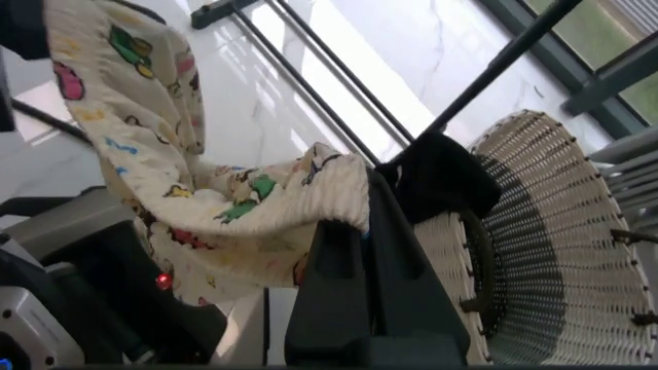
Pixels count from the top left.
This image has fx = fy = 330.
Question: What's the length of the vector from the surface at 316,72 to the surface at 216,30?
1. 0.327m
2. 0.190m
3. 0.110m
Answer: 1

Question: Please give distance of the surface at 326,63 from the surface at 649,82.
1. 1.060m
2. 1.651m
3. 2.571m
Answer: 1

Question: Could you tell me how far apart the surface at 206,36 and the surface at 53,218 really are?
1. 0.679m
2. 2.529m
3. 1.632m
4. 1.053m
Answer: 1

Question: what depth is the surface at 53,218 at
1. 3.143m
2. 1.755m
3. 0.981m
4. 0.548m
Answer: 4

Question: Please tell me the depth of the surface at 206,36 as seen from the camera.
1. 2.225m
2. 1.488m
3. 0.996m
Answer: 3

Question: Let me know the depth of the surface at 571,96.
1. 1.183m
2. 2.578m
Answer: 1

